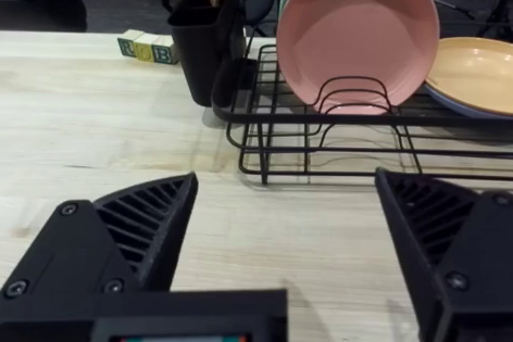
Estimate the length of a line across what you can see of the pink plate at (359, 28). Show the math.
Real size ≈ 17.4 cm
Edges: (277, 34), (438, 34)
Size in pixels = 438 - 277 = 161 px
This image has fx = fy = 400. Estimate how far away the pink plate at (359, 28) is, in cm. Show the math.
Distance = focal length × real size / size in pixels = 400 × 17.4 / 161 = 43.2 cm
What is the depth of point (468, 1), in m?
3.016
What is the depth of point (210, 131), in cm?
46.0
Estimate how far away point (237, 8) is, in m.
0.478
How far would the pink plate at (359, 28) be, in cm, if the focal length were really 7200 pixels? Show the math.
Distance = focal length × real size / size in pixels = 7200 × 17.4 / 161 = 778.1 cm
